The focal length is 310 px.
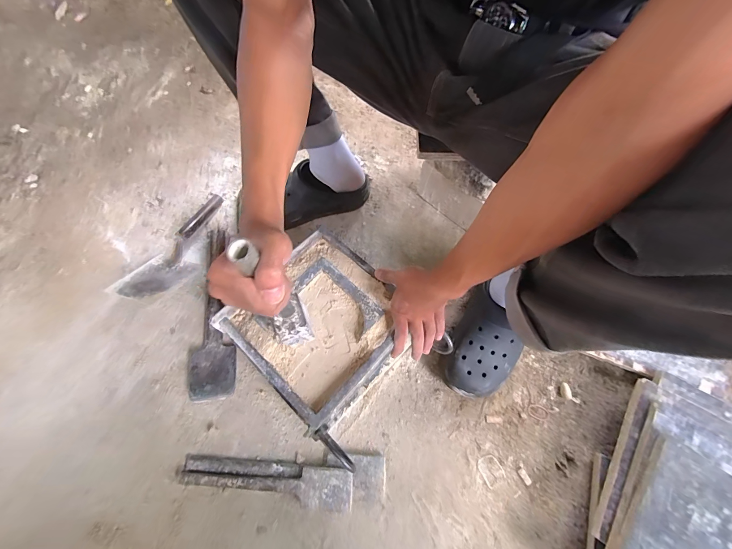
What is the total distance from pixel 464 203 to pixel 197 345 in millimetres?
578

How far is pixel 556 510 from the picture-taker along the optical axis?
485mm

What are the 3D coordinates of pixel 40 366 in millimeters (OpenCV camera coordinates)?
(-588, 166, 566)

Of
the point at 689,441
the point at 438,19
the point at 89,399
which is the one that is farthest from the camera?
the point at 89,399

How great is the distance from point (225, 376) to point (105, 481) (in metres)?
0.240

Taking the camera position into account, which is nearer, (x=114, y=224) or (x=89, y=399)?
(x=89, y=399)

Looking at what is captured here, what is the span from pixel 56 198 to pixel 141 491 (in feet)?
2.290

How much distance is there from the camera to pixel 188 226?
0.638 meters

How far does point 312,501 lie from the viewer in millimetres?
486

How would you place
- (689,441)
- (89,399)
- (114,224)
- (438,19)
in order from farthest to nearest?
1. (114,224)
2. (89,399)
3. (689,441)
4. (438,19)

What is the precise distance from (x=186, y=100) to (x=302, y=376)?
0.861 meters

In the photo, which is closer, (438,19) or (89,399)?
(438,19)

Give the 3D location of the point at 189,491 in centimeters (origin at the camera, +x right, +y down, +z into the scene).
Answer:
(-28.7, 35.3, 50.8)

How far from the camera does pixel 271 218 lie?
12.56 inches

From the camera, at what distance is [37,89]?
0.941m

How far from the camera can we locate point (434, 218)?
68.3 centimetres

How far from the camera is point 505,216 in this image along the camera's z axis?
0.824 feet

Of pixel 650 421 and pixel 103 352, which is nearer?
pixel 650 421

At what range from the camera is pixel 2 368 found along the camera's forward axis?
1.847ft

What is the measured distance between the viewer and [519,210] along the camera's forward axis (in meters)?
0.238

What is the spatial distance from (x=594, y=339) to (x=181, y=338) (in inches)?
25.09

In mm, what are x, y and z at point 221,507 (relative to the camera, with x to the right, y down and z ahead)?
(-232, 374, 501)

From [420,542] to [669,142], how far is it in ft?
1.870
